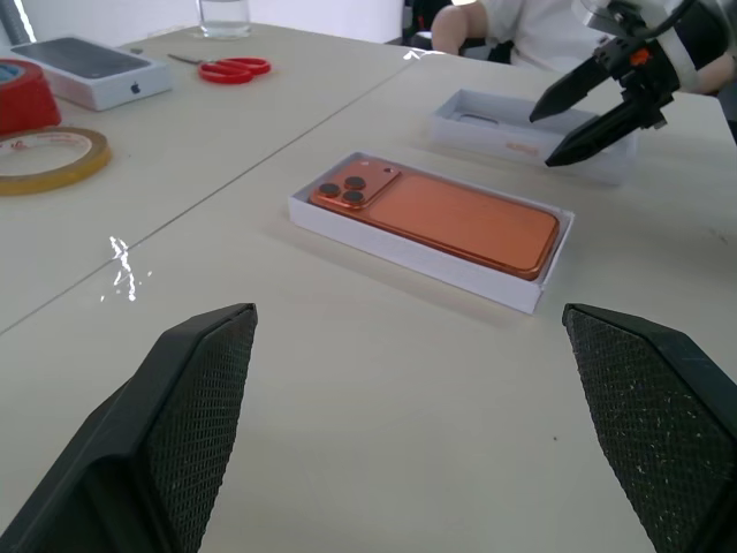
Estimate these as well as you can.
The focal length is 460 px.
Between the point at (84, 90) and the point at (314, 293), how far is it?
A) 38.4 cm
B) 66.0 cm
A
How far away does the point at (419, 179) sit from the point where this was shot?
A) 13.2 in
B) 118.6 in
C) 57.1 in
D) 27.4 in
A
